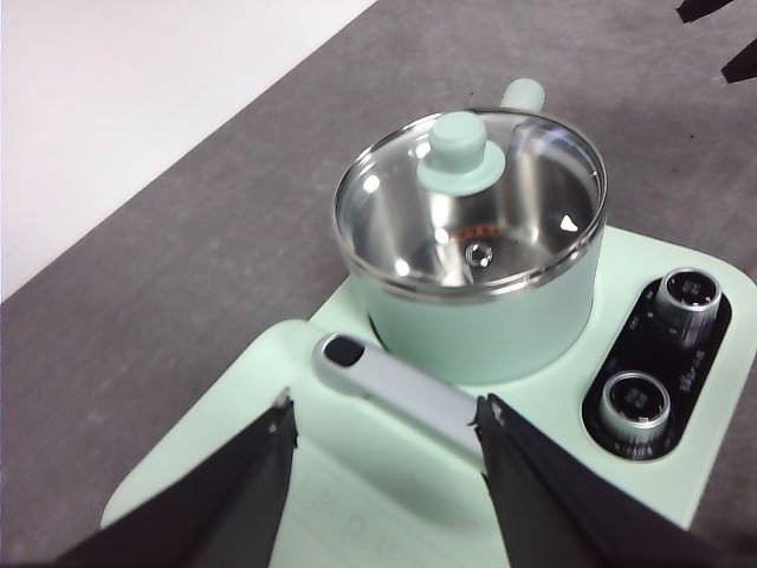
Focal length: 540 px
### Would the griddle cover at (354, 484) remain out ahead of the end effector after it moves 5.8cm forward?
yes

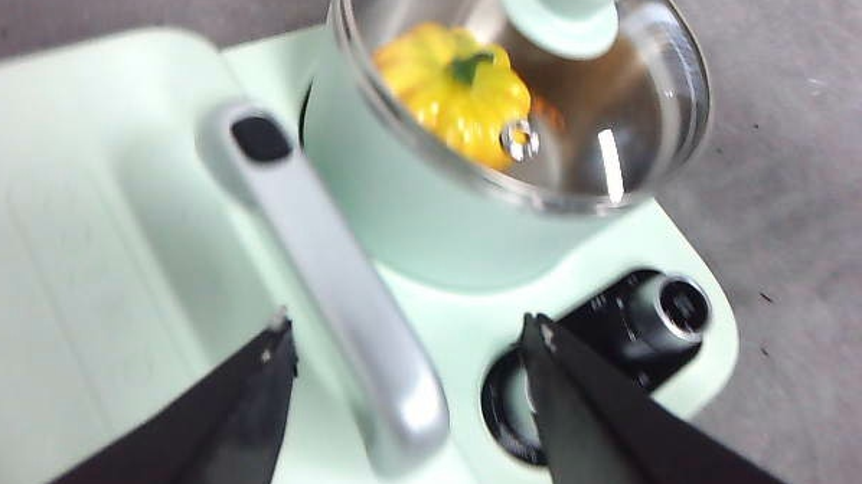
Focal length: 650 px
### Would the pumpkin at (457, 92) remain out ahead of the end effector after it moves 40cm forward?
no

